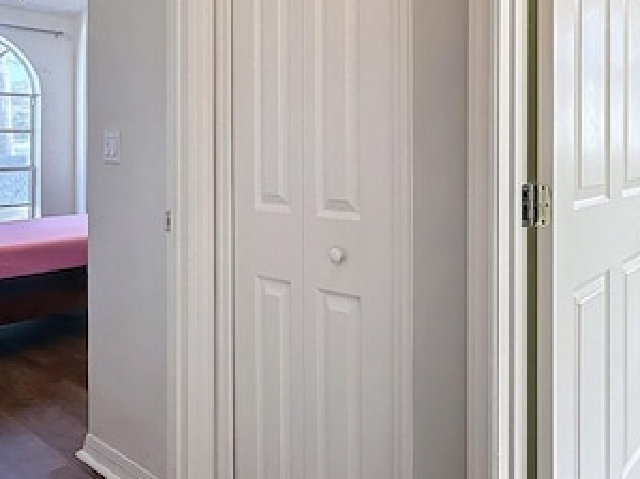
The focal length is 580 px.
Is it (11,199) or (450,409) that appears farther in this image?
(11,199)

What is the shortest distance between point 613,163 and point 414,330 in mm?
659

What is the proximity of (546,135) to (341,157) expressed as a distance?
50 centimetres

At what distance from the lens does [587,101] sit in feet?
3.94

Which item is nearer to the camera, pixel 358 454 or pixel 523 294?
pixel 523 294

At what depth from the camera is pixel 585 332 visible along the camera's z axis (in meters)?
1.28

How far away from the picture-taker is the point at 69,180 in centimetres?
666

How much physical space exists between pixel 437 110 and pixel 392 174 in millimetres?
184

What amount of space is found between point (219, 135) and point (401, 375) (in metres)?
0.83

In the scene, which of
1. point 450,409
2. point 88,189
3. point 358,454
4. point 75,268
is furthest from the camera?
point 75,268

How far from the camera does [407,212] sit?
124 centimetres

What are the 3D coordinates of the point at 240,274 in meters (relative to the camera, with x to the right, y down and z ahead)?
(-0.20, 0.08, 1.71)

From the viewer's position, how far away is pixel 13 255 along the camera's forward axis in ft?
12.8

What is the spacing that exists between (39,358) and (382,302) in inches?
117

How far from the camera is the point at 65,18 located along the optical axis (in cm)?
634

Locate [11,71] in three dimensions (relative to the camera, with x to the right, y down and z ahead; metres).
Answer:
(-2.91, -1.70, 6.18)

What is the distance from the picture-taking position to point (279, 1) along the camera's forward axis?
4.82 feet

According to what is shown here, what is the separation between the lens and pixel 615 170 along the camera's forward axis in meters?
1.35

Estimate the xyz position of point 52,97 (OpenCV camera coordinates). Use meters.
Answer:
(-2.63, -1.51, 6.41)

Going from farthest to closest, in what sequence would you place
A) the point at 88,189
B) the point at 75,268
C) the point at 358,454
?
the point at 75,268 > the point at 88,189 > the point at 358,454

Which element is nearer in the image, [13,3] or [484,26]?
[484,26]

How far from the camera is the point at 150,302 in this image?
2.07 meters

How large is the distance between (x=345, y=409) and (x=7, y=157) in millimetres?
5836
